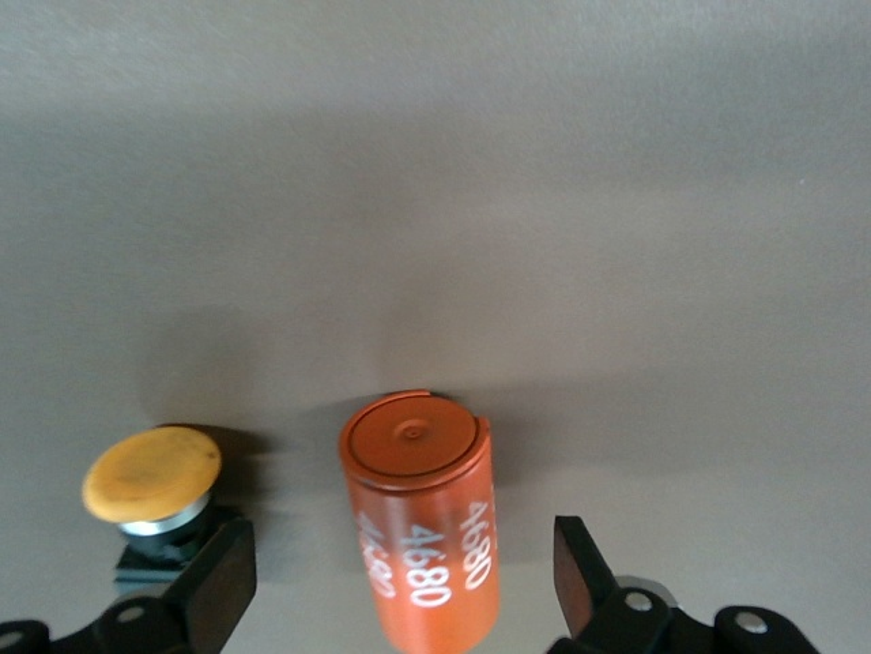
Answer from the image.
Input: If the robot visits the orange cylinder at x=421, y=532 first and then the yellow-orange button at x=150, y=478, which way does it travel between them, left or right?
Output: left
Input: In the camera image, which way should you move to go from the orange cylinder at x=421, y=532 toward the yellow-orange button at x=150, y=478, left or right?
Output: left
